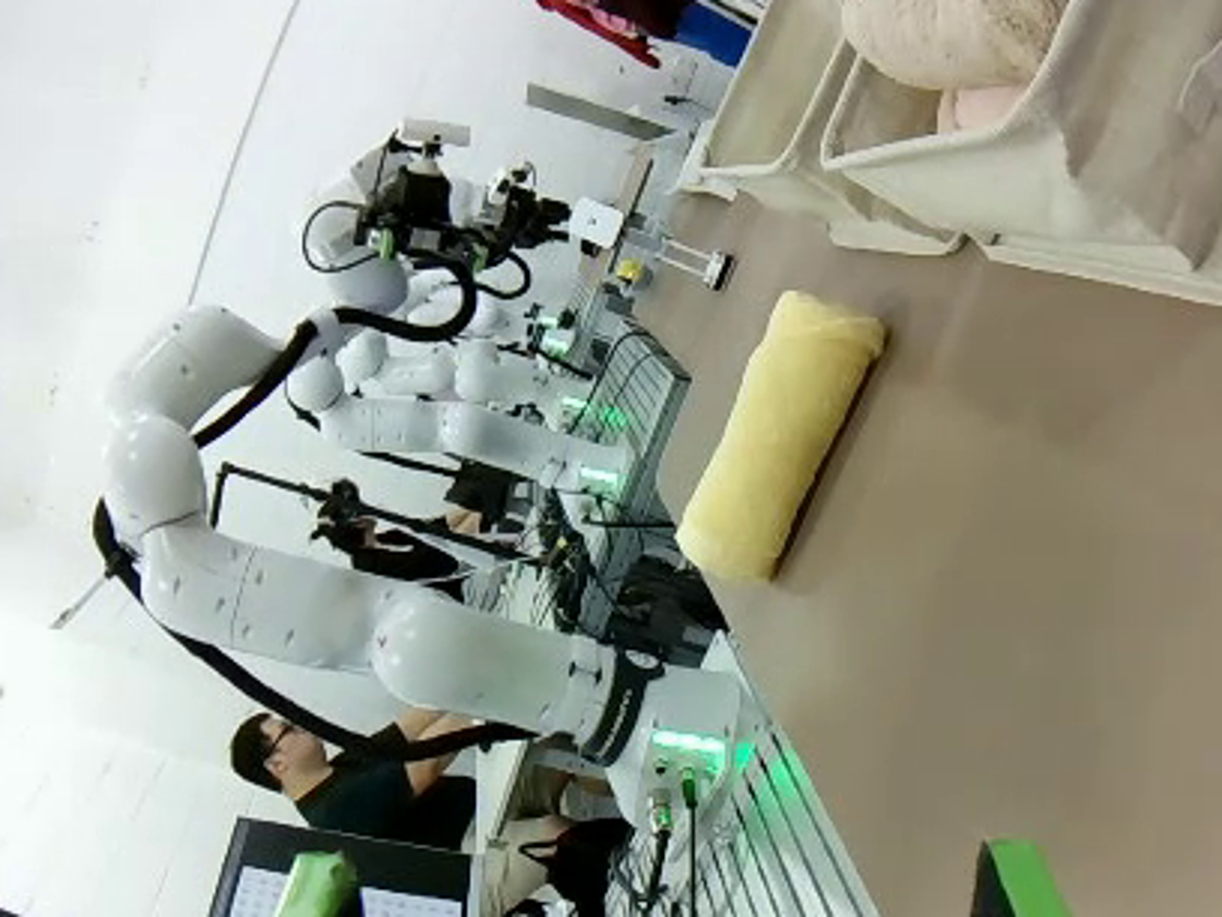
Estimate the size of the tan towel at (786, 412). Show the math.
Physical span ~ 20.7 cm
Edges: (710, 570), (837, 308)
Span in the image = sqrt((837 - 710)**2 + (570 - 308)**2) = 291 px
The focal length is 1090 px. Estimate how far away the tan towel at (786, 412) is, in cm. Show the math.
Distance = focal length * physical span / span in the image = 1090 * 20.7 / 291 = 77.5 cm
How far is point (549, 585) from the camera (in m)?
2.519
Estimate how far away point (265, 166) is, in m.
4.150
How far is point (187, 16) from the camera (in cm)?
382.1
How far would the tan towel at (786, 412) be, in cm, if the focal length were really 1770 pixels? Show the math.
Distance = focal length * physical span / span in the image = 1770 * 20.7 / 291 = 125.9 cm
